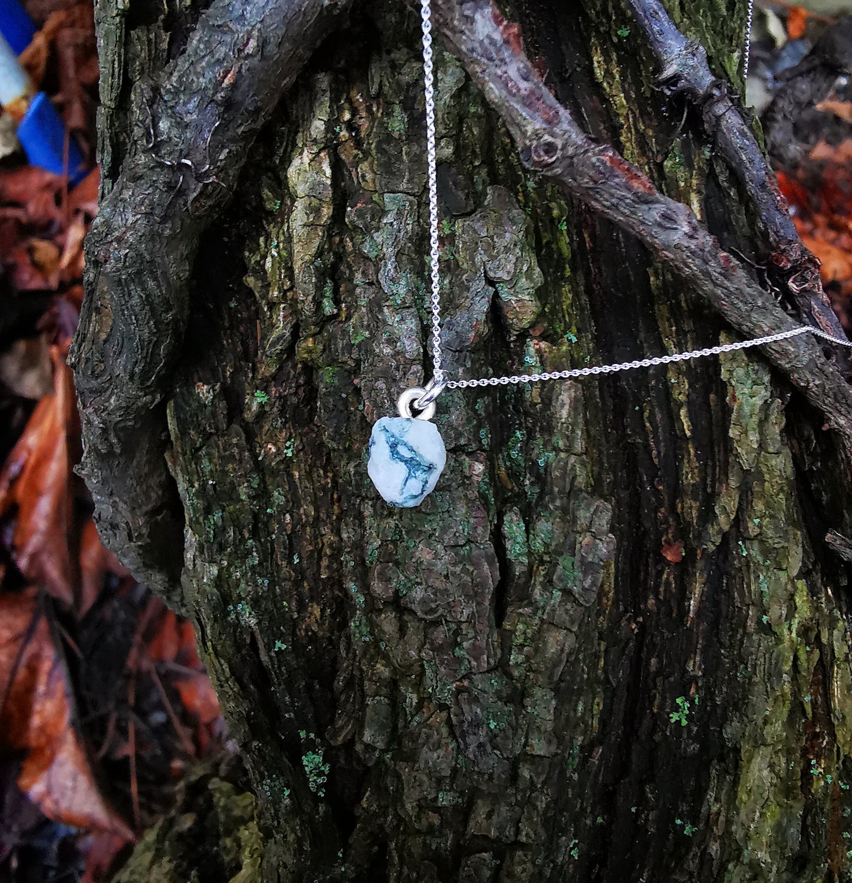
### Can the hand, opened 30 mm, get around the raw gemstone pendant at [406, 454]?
yes

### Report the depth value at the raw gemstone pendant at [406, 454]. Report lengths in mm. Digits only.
151

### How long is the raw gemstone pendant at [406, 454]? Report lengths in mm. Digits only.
18

